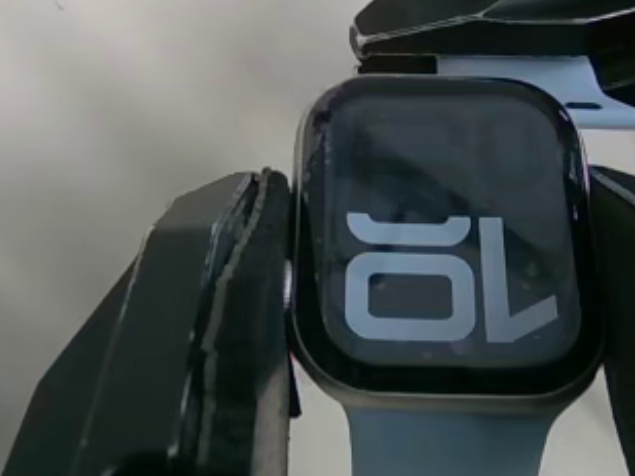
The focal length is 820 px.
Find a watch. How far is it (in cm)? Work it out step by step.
Pixel: (444, 314)
Endpoints: (299, 354), (601, 354)
Span in pixels = 601 - 299 = 302 px
True span ~ 3.2 cm
Depth = focal length * true span / span in pixels = 820 * 3.2 / 302 = 8.7 cm
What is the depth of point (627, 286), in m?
0.08
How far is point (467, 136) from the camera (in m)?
0.10
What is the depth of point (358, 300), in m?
0.09
